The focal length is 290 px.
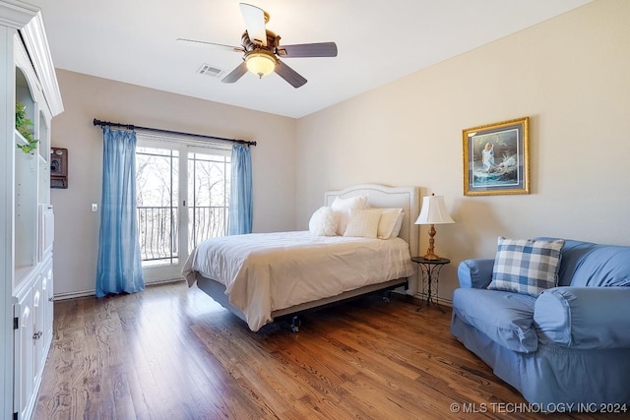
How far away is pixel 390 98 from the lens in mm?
4012

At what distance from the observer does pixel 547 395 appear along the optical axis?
1614 mm

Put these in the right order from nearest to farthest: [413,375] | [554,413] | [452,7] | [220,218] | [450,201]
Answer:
[554,413] < [413,375] < [452,7] < [450,201] < [220,218]

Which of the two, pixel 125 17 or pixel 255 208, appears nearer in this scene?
pixel 125 17

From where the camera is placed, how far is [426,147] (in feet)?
11.9

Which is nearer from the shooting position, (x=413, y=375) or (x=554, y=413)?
(x=554, y=413)

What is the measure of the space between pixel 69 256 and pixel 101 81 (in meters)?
2.28

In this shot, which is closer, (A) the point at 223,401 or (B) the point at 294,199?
(A) the point at 223,401

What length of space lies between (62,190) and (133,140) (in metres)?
1.02

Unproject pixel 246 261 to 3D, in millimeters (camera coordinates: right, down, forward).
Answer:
(-569, 426, 2443)

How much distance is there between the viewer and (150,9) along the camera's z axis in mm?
2482

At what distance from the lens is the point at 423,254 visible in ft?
11.9

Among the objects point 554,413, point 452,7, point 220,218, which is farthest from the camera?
point 220,218

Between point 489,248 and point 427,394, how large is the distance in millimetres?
1859

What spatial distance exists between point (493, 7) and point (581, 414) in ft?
9.68

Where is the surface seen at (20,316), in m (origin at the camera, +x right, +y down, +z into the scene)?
(-1.39, 0.50, 1.39)

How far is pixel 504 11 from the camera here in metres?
2.52

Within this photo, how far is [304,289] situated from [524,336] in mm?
1603

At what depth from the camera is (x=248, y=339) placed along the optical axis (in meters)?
2.54

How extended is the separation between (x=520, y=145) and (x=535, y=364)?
6.69 feet

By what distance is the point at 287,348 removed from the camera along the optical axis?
2389 millimetres

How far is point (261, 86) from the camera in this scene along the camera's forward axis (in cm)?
409

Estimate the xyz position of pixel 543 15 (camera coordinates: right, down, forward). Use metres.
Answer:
(2.02, -1.72, 2.59)
